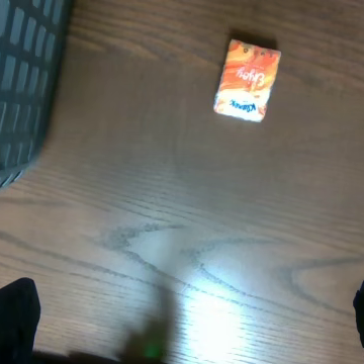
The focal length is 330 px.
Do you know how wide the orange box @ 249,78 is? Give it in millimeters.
53 mm.

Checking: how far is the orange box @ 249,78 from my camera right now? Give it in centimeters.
33.5 cm.

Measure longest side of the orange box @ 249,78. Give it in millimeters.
75 mm.

